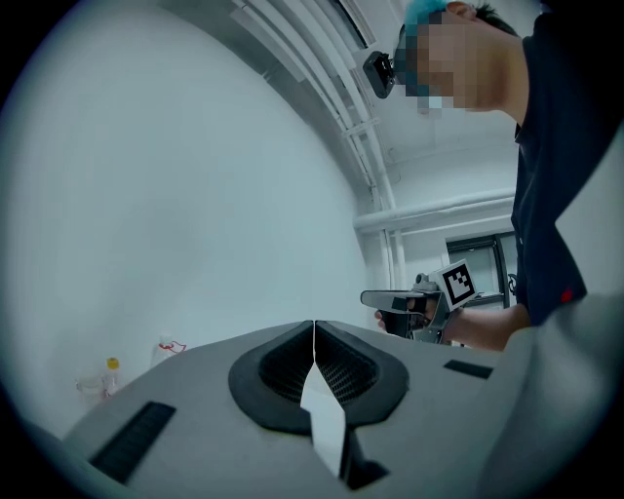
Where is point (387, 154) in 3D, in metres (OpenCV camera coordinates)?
(1.186, -1.496, 1.985)

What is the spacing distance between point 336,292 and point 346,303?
0.779 ft

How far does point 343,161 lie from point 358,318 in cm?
214.8

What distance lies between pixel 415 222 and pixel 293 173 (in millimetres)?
1555

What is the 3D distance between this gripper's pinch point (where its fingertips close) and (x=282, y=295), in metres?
0.62

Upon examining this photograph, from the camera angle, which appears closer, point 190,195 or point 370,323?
point 190,195

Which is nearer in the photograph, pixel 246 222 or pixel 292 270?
pixel 246 222

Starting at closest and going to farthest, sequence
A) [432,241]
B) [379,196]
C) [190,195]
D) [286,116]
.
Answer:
[190,195] < [286,116] < [432,241] < [379,196]

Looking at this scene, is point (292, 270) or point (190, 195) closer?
point (190, 195)

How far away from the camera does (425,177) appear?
5.745 feet

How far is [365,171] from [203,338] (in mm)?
2269

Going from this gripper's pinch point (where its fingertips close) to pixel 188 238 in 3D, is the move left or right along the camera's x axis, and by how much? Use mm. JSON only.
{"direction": "left", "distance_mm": 393}

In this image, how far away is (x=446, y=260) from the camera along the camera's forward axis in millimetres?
1543

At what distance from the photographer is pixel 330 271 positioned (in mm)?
1133

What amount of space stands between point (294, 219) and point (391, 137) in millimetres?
2291

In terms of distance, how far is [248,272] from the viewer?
0.55 metres

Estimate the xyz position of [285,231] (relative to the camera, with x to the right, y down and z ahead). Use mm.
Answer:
(-152, -86, 774)

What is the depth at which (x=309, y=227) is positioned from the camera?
3.233 ft

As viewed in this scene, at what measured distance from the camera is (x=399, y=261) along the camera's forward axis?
170.4 cm

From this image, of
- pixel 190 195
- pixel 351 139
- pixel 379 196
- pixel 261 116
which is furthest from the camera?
pixel 379 196

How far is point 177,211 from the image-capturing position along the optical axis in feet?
1.15

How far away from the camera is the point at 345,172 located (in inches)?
77.55

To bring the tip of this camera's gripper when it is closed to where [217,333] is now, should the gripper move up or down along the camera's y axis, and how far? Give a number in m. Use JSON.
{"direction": "down", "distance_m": 0.231}

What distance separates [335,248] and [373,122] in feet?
4.51

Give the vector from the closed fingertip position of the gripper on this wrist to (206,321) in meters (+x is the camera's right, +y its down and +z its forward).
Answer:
(-0.344, 0.178, 0.262)

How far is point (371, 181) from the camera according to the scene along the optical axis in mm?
2034

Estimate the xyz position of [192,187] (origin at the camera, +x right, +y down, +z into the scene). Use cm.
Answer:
(-40.6, -20.1, 39.2)
